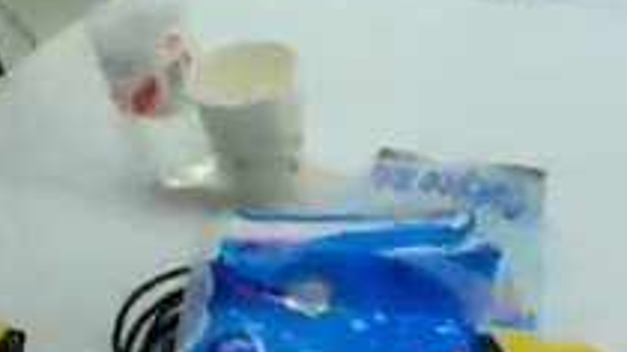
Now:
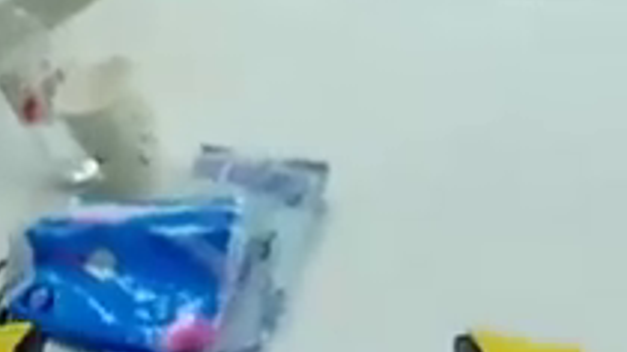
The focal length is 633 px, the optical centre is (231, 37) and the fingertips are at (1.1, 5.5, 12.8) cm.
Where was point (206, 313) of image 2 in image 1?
out of view
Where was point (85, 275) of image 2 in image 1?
[291, 313]
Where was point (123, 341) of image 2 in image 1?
out of view
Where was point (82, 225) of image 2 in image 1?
[279, 247]
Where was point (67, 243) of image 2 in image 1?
[262, 271]
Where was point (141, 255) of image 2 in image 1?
[368, 283]
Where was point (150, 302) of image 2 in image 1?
[386, 343]
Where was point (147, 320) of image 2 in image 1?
out of view
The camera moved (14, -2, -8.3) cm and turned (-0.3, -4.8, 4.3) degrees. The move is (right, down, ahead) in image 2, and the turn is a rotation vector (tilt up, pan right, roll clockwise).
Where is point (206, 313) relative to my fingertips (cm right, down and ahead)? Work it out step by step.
Same point in image 1: out of view, so can't triangulate
Estimated depth ≈ 30.8 cm
Right of the camera ≈ -1.3 cm
Down from the camera ≈ 14.5 cm
From the fingertips = (right, down, depth) - fingertips = (-1.3, 14.5, 30.8) - (1.1, 5.5, 12.8) = (-2.4, 9.0, 18.0) cm
Between the fingers? no
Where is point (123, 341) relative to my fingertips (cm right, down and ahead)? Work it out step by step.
Same point in image 1: out of view, so can't triangulate
Estimated depth ≈ 30.1 cm
Right of the camera ≈ -5.6 cm
Down from the camera ≈ 16.0 cm
From the fingertips = (right, down, depth) - fingertips = (-5.6, 16.0, 30.1) - (1.1, 5.5, 12.8) = (-6.7, 10.5, 17.3) cm
Between the fingers? no
